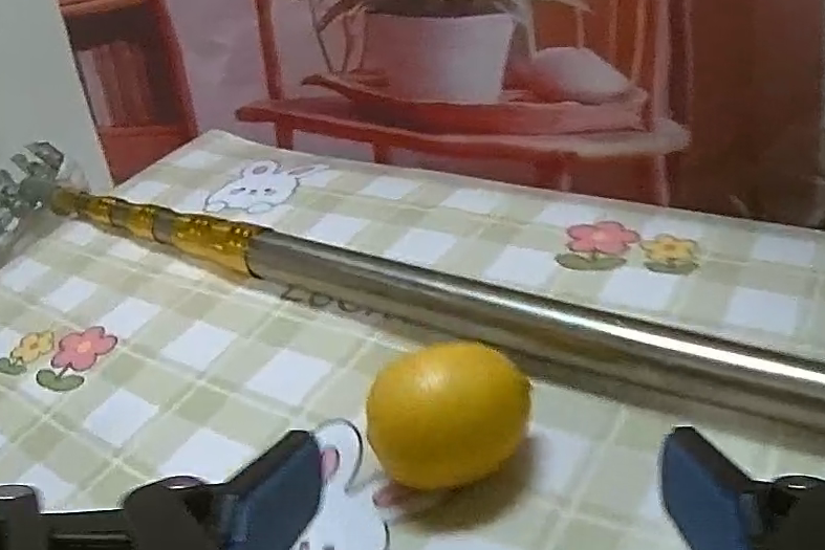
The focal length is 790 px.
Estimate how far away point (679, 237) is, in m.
0.436
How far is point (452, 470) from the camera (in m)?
0.277
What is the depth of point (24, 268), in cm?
49.0
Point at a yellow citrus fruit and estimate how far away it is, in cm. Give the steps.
Position in the image: (449, 409)
Edges: (366, 422), (530, 410)
Size in pixels = √((530 - 366)² + (422 - 410)²) = 164 px
Physical size ≈ 6.1 cm
Distance from the camera = focal length × physical size / size in pixels = 790 × 6.1 / 164 = 29.4 cm
